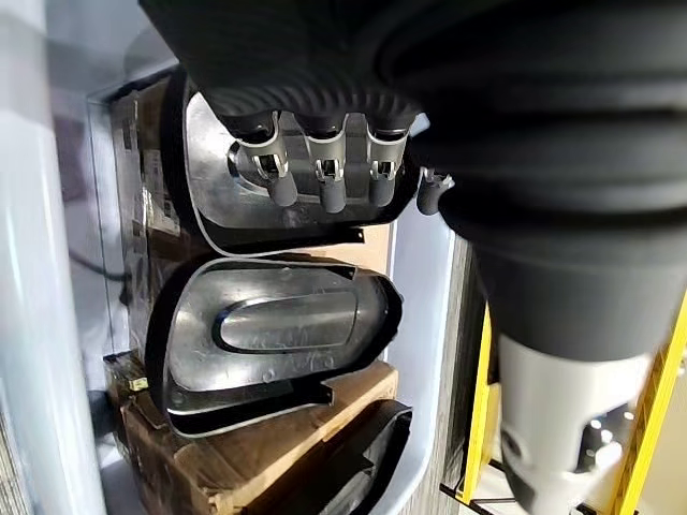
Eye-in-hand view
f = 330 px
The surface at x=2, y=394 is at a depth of 11.8 centimeters.
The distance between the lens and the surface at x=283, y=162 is 15.2 centimeters.
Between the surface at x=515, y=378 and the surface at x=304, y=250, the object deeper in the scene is the surface at x=304, y=250.
